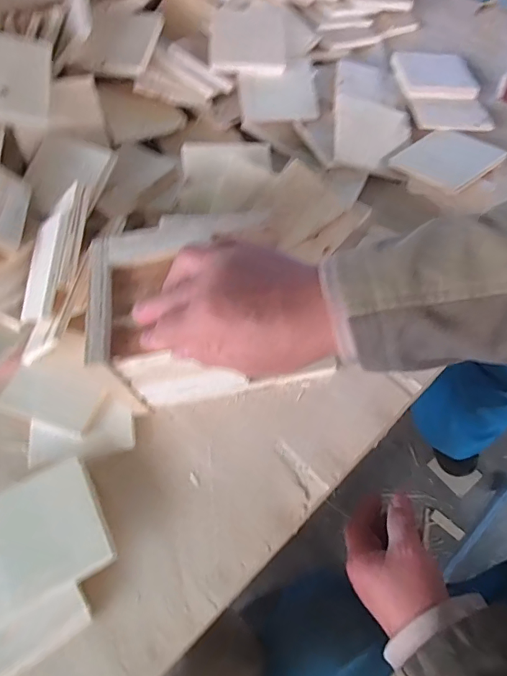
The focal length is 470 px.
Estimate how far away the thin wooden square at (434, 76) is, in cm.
62.6
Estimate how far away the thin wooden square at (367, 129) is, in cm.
56.2
